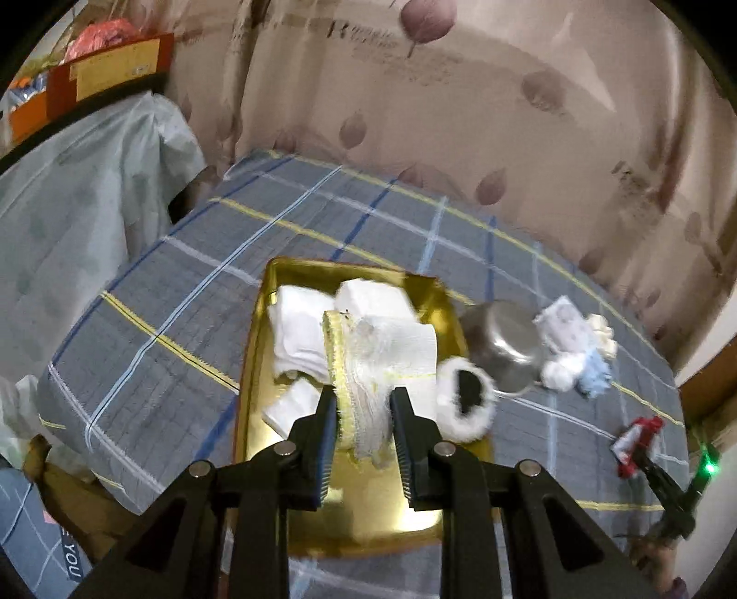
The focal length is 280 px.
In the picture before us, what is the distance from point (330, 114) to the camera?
0.447 m

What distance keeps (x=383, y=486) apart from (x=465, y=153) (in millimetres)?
522

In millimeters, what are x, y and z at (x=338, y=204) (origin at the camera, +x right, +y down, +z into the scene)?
(-37, -174, 409)

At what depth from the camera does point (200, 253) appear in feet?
0.942

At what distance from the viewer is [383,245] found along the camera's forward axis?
0.371 meters

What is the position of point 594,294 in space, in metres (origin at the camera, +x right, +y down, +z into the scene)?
(0.501, -0.052, 0.459)

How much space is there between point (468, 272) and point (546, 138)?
0.306 metres

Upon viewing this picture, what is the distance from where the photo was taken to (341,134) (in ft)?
1.552

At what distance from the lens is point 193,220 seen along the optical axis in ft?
1.045

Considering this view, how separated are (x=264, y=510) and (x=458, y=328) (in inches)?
8.83

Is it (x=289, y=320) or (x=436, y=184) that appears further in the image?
(x=436, y=184)

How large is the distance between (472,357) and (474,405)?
107 mm

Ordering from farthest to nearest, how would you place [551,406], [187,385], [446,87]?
[446,87] > [551,406] > [187,385]

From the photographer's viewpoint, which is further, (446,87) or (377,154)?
(377,154)

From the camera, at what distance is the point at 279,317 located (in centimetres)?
22.4

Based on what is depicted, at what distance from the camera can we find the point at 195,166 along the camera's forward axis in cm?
58.8

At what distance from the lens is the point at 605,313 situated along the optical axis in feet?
1.446
